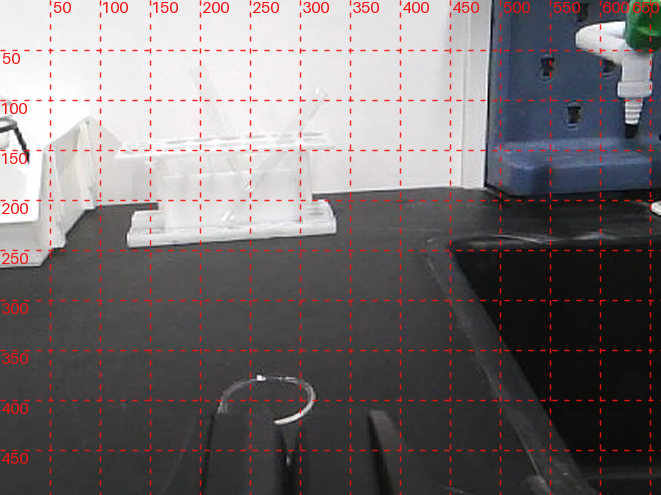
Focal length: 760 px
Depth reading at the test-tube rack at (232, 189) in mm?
around 775 millimetres
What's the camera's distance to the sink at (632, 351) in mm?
around 763 millimetres
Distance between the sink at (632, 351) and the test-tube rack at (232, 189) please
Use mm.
around 422 millimetres
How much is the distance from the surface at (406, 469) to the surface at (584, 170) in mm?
around 768 millimetres
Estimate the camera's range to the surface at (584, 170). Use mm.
around 821 millimetres
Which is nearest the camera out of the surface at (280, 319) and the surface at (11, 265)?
the surface at (280, 319)
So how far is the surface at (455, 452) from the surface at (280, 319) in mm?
around 206 millimetres
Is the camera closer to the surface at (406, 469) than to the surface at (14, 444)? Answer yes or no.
yes
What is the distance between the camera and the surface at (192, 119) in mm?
around 883 millimetres
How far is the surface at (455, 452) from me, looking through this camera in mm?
around 405 millimetres
